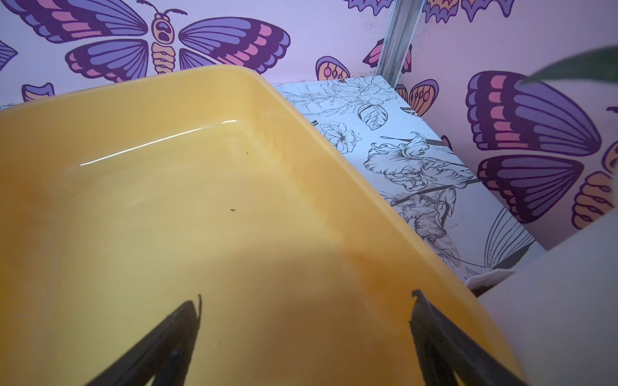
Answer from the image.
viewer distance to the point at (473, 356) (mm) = 64
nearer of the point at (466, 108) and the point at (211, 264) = point at (211, 264)
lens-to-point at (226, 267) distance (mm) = 177
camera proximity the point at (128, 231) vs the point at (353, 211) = point at (353, 211)
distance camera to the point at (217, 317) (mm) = 155
